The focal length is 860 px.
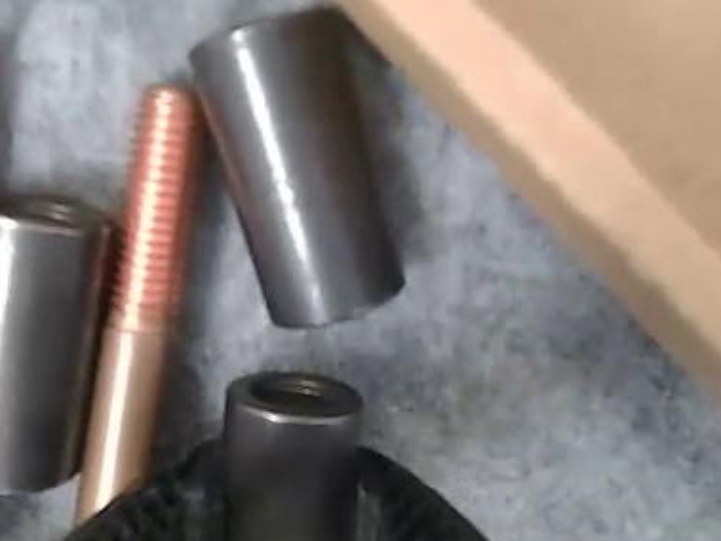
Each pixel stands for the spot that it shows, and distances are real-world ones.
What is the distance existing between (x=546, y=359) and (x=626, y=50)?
45 mm

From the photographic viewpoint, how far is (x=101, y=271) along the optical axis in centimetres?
11.2

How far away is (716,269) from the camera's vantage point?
79 mm

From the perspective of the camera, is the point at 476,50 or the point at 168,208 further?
the point at 168,208

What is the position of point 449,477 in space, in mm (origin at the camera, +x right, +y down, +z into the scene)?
(14, 32, 133)

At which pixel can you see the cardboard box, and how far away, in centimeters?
[628,242], 7.8 centimeters

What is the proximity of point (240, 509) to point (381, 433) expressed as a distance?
28 mm

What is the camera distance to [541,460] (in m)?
0.13

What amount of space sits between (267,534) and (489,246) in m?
0.05

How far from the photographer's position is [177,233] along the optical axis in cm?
11.7

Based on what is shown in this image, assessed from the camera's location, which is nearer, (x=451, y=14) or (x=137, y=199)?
(x=451, y=14)

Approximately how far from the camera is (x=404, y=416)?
0.13 metres

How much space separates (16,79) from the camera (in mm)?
118

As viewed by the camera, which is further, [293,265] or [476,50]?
[293,265]

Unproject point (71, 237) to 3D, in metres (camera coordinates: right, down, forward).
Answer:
(-0.036, -0.004, 0.106)

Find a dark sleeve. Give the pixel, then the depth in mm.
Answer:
(282,536), 110 mm

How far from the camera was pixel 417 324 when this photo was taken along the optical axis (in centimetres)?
12.8

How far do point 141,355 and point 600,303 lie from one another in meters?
0.07

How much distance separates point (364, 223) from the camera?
109 millimetres
